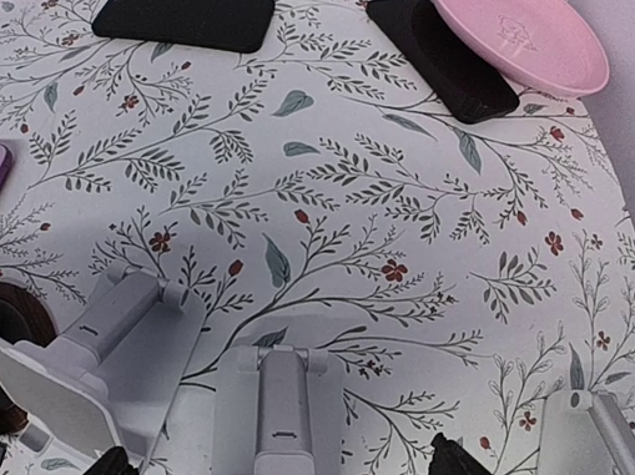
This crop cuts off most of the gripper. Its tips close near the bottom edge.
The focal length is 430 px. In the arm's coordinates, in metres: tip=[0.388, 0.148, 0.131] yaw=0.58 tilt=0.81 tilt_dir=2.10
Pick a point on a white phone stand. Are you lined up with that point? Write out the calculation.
White phone stand: at (95, 392)
Spot straight below the gripper: (275, 450)
Offset right in the image ≈ -0.057 m
Offset up in the image ≈ 0.019 m
Image right, in the arm's axes = (cos(yaw), sin(yaw)) = (cos(0.58), sin(0.58)) = (0.836, 0.548)
Image up, in the arm's axes = (-sin(yaw), cos(yaw)) = (-0.548, 0.836)
Move = offset right × image right + offset up × image up = -0.057 × (0.836, 0.548) + 0.019 × (-0.548, 0.836) = (-0.058, -0.015) m
New position = tip + move = (0.388, 0.148) + (-0.058, -0.015) = (0.330, 0.133) m
Length of the move = √((-0.058)² + (-0.015)²) = 0.060 m
Lined up (within 0.02 m)? 0.060 ≥ 0.02, so no
